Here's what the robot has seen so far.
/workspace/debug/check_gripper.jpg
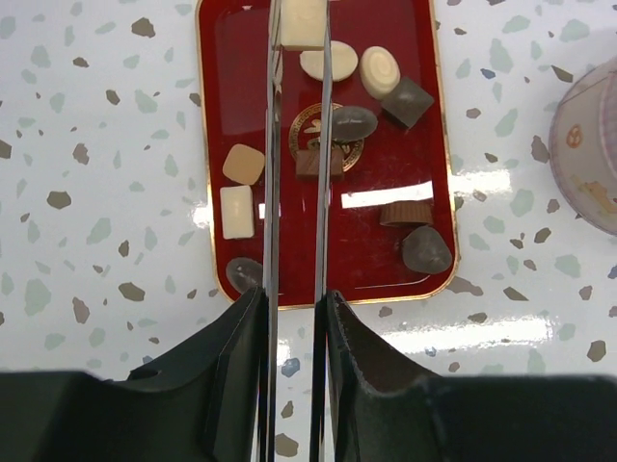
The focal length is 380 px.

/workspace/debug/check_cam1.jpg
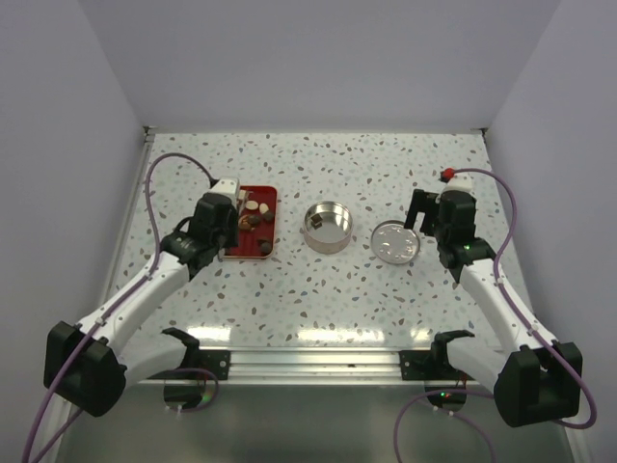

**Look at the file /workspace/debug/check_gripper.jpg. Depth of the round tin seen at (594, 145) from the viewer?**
226 mm

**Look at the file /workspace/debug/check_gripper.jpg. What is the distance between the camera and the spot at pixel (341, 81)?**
278 mm

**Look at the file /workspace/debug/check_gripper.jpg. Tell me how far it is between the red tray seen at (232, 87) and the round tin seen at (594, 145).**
245 mm

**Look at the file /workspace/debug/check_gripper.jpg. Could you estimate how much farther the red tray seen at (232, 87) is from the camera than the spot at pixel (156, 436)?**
232 mm

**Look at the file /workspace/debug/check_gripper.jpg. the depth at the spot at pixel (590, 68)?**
272 mm

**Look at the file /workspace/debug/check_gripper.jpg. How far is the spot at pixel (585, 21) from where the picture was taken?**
273 mm

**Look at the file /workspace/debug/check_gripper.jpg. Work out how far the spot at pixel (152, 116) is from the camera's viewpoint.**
285 mm

